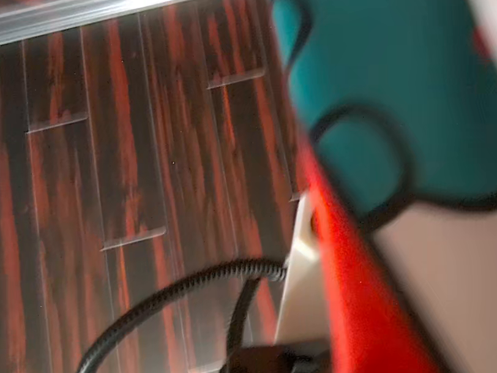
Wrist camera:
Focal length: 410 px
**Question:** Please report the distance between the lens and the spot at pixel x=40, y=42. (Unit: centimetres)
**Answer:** Around 94.1 cm.

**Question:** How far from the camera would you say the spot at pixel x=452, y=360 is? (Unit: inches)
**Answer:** About 2.3 in.

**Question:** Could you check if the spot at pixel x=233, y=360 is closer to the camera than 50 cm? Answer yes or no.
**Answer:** yes

